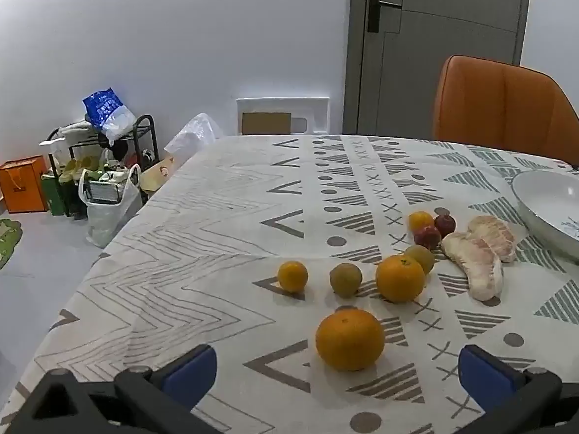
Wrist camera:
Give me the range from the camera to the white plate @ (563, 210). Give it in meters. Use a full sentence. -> From the lens, the white plate @ (563, 210) is about 0.441 m away.
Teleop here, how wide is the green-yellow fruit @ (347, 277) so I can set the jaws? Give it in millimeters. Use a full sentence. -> The breadth of the green-yellow fruit @ (347, 277) is about 25 mm.
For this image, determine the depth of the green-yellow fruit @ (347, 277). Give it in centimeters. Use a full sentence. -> The distance from the camera to the green-yellow fruit @ (347, 277) is 28.8 cm.
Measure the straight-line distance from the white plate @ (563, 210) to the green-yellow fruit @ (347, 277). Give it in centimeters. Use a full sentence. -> The actual distance between the white plate @ (563, 210) and the green-yellow fruit @ (347, 277) is close to 35.2 cm.
